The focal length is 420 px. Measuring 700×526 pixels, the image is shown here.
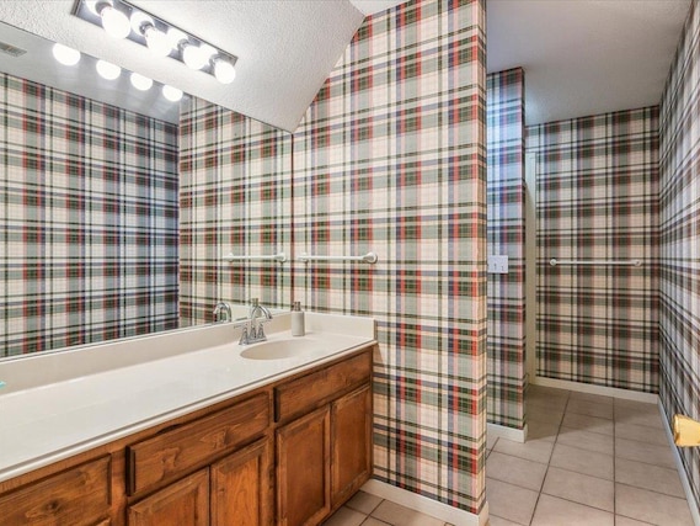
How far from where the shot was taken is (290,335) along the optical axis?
2191 mm

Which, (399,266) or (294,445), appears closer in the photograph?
(294,445)

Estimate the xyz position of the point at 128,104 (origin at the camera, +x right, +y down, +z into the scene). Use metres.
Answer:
(-0.84, -0.60, 1.62)

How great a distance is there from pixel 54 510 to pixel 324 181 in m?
1.71

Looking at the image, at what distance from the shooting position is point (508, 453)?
251 cm

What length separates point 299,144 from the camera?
2.32 m

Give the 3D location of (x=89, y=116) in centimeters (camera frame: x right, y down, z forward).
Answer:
(-90, -51, 147)

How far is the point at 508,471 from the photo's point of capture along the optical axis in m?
2.32

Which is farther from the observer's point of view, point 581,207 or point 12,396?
point 581,207

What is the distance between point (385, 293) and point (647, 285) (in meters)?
2.60

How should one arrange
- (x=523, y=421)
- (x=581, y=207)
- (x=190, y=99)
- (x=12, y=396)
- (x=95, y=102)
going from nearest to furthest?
(x=12, y=396), (x=95, y=102), (x=190, y=99), (x=523, y=421), (x=581, y=207)

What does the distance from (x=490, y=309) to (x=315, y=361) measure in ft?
5.04

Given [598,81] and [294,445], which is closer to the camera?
[294,445]

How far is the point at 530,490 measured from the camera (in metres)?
2.13

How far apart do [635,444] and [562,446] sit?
48 cm

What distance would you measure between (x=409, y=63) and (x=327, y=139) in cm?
54

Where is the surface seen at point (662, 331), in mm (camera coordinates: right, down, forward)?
(2286, 504, 3089)

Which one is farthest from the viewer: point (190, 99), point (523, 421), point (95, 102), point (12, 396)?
point (523, 421)

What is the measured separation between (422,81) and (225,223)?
117 cm

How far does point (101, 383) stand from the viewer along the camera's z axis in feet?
4.51

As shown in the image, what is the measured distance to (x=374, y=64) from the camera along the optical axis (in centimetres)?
210

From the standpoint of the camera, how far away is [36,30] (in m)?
1.42

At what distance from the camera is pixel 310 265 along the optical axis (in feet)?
7.53
